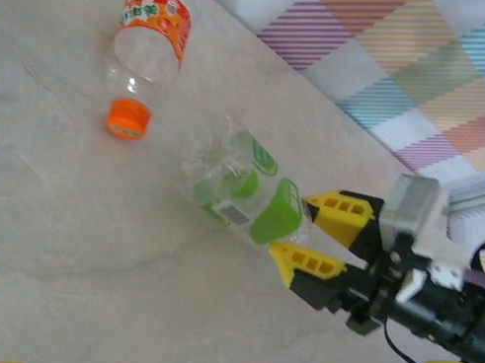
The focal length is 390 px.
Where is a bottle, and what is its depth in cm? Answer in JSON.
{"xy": [144, 57], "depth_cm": 29.1}
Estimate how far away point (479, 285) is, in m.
0.26
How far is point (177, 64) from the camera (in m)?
0.31
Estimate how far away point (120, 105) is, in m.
0.29
